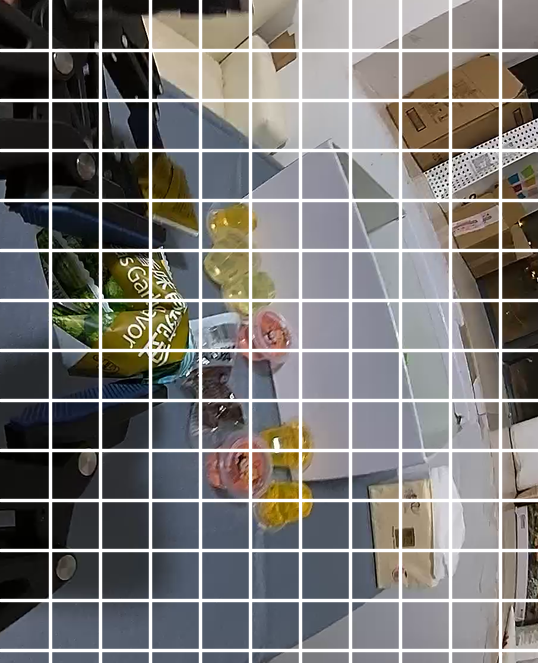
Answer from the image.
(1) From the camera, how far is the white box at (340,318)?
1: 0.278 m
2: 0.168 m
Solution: 1
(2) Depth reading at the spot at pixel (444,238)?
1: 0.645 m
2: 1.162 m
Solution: 1
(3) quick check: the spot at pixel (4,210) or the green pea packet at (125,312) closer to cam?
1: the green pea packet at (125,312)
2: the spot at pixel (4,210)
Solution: 1
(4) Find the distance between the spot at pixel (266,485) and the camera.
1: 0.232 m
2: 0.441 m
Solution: 1
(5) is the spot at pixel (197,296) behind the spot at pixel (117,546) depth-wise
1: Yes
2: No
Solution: 1
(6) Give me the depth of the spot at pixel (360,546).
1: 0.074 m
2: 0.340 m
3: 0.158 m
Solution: 2
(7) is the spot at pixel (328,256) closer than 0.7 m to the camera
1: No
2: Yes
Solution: 2
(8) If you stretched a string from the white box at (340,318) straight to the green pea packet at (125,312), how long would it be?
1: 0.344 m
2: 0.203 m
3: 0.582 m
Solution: 2
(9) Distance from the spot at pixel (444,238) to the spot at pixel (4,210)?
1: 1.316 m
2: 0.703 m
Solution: 2
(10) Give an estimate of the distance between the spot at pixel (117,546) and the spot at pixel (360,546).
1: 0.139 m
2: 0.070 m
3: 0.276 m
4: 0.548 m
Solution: 3
